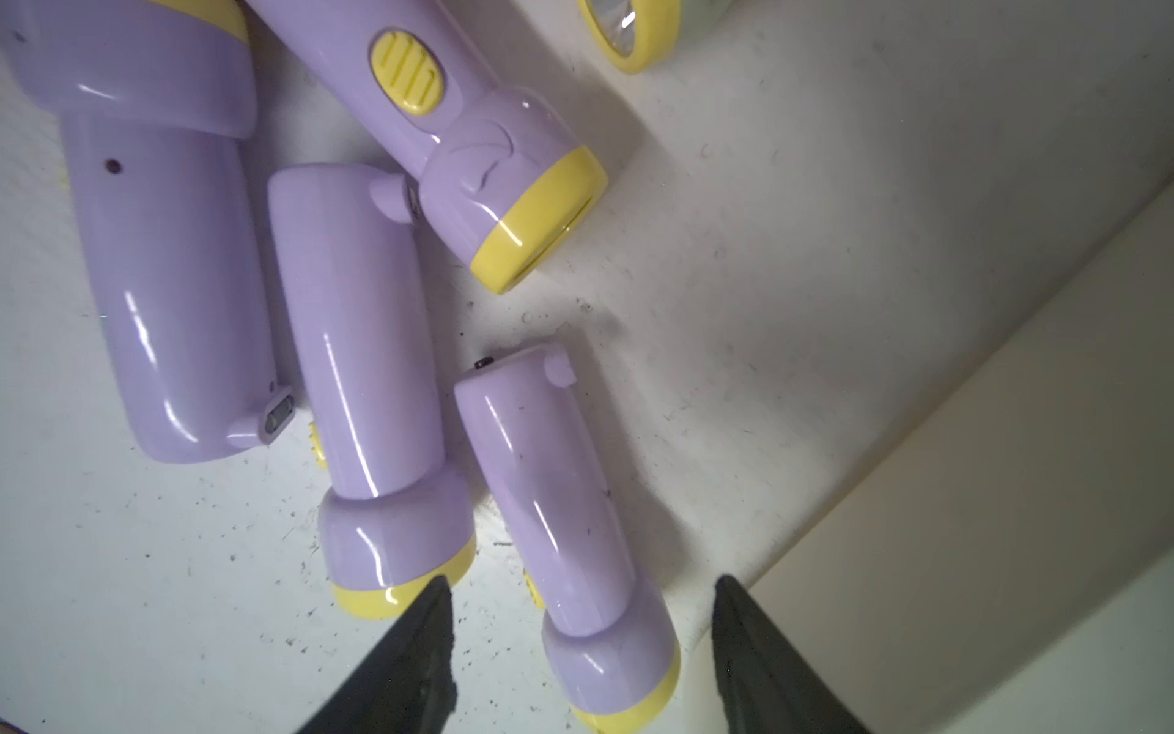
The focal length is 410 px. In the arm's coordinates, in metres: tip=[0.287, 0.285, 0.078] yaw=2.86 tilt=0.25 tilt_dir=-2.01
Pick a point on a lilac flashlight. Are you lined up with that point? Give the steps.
Lilac flashlight: at (559, 495)
Going straight down, the gripper lands at: (581, 515)
Offset right in the image ≈ -0.007 m
Offset up in the image ≈ 0.006 m
Image right, in the arm's axes = (cos(yaw), sin(yaw)) = (cos(2.86), sin(2.86)) = (-0.961, 0.278)
Image up, in the arm's axes = (-sin(yaw), cos(yaw)) = (-0.278, -0.961)
Move = offset right · image right + offset up · image up = -0.007 · (-0.961, 0.278) + 0.006 · (-0.278, -0.961) = (0.005, -0.008) m
Goal = tip + move = (0.287, 0.285) + (0.005, -0.008) = (0.292, 0.277) m
Distance to move = √(0.005² + (-0.008)²) = 0.009 m
Lined up (within 0.02 m)? 0.009 < 0.02, so yes
